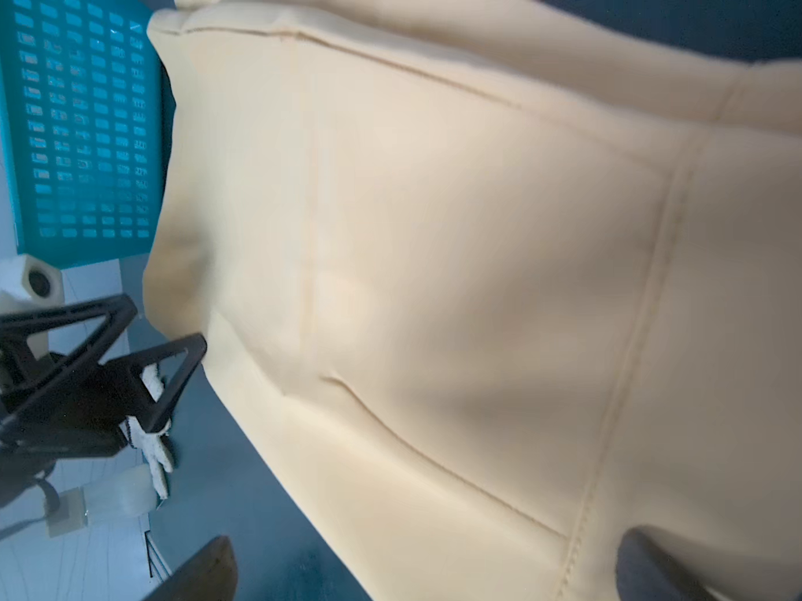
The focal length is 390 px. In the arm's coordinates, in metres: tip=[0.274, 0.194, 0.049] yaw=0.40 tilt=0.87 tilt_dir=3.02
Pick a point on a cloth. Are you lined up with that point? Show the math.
Cloth: pixel (562, 270)
Spot straight below the gripper: (500, 506)
Error right in the picture ≈ 0.021 m
Error up in the picture ≈ 0.065 m
Picture right, in the arm's axes = (cos(yaw), sin(yaw)) = (cos(0.40), sin(0.40)) = (0.921, 0.389)
Picture up, in the arm's axes = (-sin(yaw), cos(yaw)) = (-0.389, 0.921)
Move = error right * picture right + error up * picture up = 0.021 * (0.921, 0.389) + 0.065 * (-0.389, 0.921) = (-0.006, 0.068) m
Target = tip + move = (0.274, 0.194) + (-0.006, 0.068) = (0.268, 0.262) m
Distance to move = sqrt((-0.006)^2 + 0.068^2) = 0.068 m
Lined up (within 0.02 m)? 0.068 >= 0.02, so no
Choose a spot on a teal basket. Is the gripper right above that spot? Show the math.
Teal basket: pixel (73, 56)
Spot straight below the gripper: (500, 506)
Error right in the picture ≈ -0.336 m
Error up in the picture ≈ 0.228 m
Picture right, in the arm's axes = (cos(yaw), sin(yaw)) = (cos(0.40), sin(0.40)) = (0.921, 0.389)
Picture up, in the arm's axes = (-sin(yaw), cos(yaw)) = (-0.389, 0.921)
Move = error right * picture right + error up * picture up = -0.336 * (0.921, 0.389) + 0.228 * (-0.389, 0.921) = (-0.398, 0.079) m
Target = tip + move = (0.274, 0.194) + (-0.398, 0.079) = (-0.124, 0.273) m
Distance to move = sqrt((-0.398)^2 + 0.079^2) = 0.406 m
Lined up (within 0.02 m)? 0.406 >= 0.02, so no
